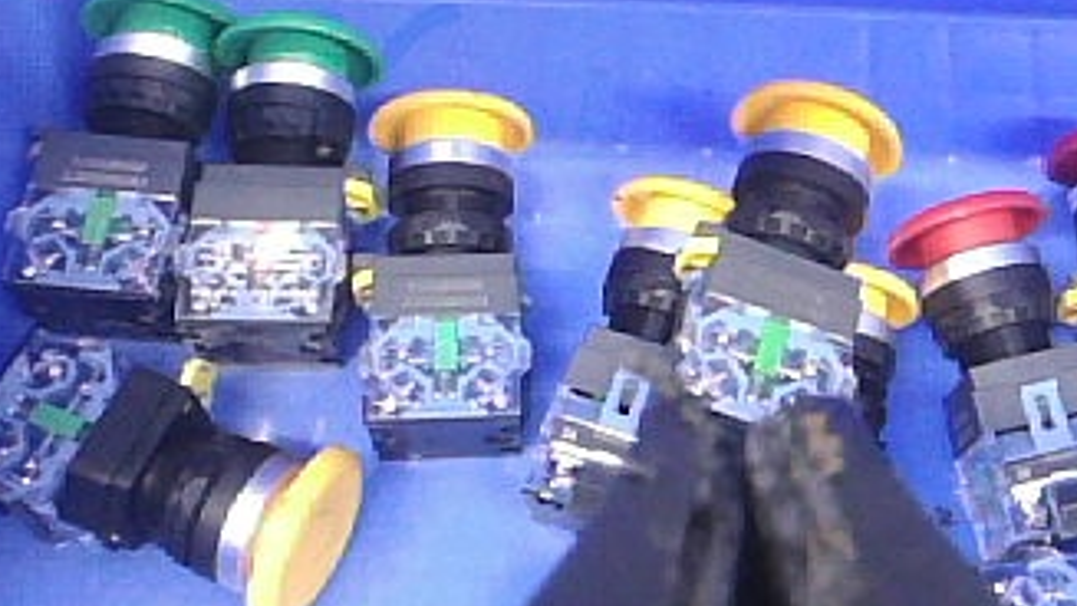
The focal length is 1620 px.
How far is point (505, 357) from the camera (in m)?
0.351
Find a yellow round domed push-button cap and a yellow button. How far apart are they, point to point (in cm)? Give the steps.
Yellow round domed push-button cap: pixel (311, 518), depth ≈ 32.8 cm
Yellow button: pixel (442, 113), depth ≈ 37.0 cm
Difference in the image plane ≈ 8.4 cm
Depth difference = 37.0 - 32.8 = 4.2 cm
Distance = √(difference in the image plane² + depth difference²) = √(8.4² + 4.2²) = 9.4 cm
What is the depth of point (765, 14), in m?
0.426
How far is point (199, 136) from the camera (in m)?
0.375
